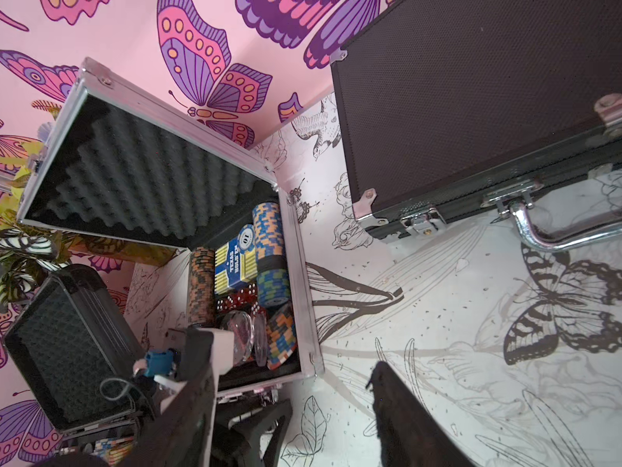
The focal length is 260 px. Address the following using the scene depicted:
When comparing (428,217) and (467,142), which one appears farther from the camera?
(428,217)

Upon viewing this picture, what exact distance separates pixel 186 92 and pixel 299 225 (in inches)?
11.15

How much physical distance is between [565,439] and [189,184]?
0.370 m

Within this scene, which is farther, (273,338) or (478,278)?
(273,338)

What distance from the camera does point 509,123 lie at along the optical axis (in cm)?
17.1

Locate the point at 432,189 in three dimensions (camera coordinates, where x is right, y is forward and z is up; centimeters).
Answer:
(8.3, 18.8, 2.8)

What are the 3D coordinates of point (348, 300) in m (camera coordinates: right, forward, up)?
(0.037, 0.269, -0.062)

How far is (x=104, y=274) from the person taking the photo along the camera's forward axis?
0.666 m

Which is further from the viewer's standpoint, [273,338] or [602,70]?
[273,338]

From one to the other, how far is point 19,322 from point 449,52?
0.717m

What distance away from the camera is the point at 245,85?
0.400 meters

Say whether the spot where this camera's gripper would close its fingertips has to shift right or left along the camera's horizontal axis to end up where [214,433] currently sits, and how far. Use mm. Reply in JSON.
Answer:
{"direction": "left", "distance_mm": 67}

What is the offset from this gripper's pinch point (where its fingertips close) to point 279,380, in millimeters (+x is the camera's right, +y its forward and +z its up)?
(-25, 159, -84)

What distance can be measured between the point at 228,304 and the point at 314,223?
0.508 ft

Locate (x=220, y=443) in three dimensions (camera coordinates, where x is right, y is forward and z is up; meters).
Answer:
(-0.066, 0.187, -0.141)

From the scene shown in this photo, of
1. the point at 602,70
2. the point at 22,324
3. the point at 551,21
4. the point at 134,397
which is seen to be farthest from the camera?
the point at 22,324

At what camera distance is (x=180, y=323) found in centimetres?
43.6

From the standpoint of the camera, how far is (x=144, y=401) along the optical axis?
1.165 feet

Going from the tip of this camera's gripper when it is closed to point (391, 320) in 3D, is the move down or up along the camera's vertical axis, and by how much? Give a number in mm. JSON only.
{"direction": "down", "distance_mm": 22}

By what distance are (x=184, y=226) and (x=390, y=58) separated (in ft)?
1.062

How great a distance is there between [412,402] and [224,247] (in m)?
0.336

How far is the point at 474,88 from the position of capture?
0.627 ft

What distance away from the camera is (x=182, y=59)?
0.362 m

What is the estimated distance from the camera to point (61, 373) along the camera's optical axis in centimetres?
45.3

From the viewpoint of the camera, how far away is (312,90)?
41.4cm

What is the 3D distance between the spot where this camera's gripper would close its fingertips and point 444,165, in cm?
16.3

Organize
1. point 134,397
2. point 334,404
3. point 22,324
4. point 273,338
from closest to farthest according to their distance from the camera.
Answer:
point 334,404, point 273,338, point 134,397, point 22,324
